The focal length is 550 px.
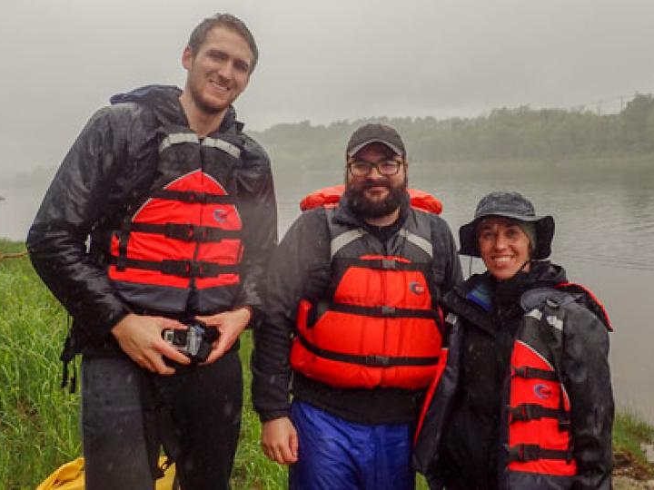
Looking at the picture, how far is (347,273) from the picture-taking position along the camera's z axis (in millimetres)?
3165

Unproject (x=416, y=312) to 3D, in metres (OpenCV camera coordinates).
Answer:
(0.51, 0.39, 3.18)

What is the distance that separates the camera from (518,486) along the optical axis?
2.73 meters

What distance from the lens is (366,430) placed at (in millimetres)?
3105

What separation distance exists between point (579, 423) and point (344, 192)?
69.1 inches

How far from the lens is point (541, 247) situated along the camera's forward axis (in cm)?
317

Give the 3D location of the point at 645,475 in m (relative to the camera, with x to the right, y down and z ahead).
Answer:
(3.94, 2.85, 6.92)

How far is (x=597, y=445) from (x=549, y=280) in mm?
836

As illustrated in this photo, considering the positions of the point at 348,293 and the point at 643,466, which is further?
the point at 643,466

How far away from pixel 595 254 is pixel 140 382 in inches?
942

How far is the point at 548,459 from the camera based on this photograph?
2.73m

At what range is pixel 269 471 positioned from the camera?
4.61m

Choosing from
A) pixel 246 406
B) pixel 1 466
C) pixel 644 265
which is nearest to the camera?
pixel 1 466

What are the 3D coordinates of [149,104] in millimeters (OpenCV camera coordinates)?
(-897, -709, 2751)

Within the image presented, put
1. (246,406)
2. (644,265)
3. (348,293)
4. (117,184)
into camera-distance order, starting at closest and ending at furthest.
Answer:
1. (117,184)
2. (348,293)
3. (246,406)
4. (644,265)

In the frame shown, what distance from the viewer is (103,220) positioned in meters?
2.70

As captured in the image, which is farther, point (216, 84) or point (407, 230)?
point (407, 230)

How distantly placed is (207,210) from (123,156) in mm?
481

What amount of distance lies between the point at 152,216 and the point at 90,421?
1007mm

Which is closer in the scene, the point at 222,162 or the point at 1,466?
the point at 222,162

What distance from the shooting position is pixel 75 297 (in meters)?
2.50

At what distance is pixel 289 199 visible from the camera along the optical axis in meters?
66.6

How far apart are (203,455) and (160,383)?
50cm
